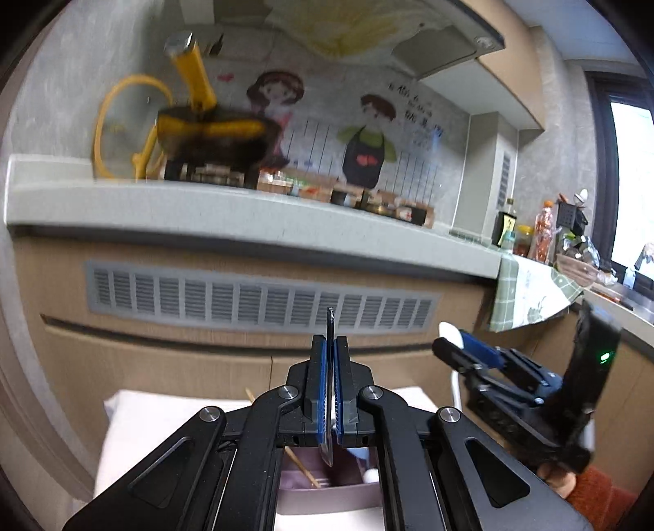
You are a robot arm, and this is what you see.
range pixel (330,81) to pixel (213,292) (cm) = 88.2
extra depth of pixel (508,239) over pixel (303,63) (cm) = 18.4
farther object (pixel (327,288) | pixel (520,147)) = pixel (520,147)
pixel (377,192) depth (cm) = 94.8
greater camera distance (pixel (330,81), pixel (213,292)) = pixel (330,81)
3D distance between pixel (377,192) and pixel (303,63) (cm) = 60.4
